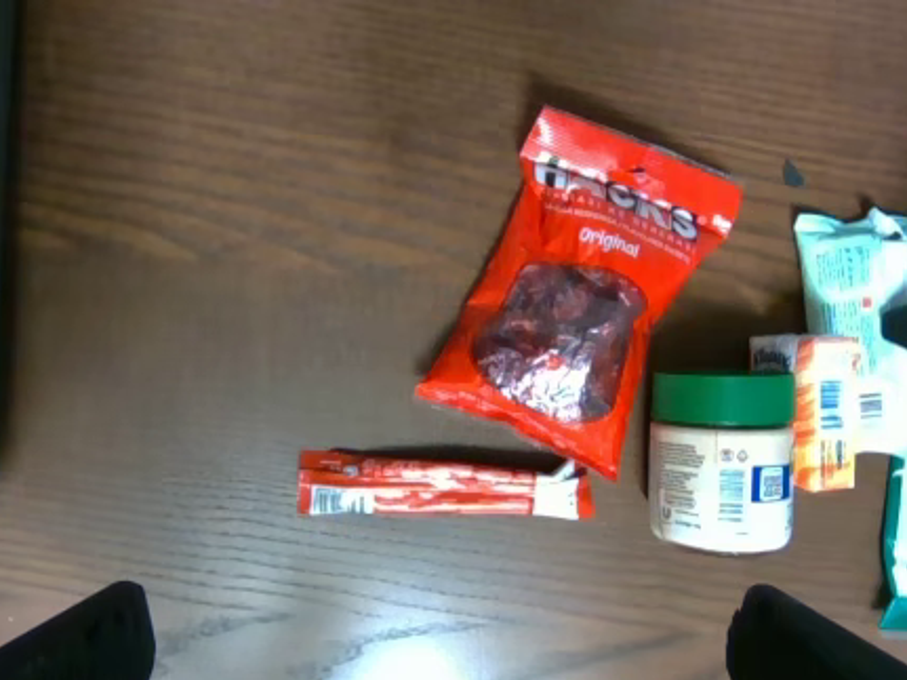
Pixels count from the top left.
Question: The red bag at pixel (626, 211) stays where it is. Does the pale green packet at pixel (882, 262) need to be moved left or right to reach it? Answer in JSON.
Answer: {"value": "left"}

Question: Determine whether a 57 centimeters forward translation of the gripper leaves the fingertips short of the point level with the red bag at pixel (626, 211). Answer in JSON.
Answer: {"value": false}

